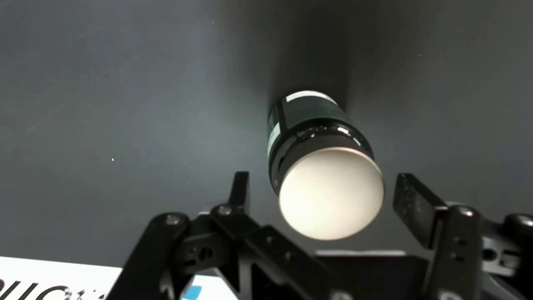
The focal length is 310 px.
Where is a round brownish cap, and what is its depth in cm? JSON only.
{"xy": [331, 193], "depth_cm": 15.6}
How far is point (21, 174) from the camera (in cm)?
27.9
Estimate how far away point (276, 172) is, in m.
0.172
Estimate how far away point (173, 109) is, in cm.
25.6
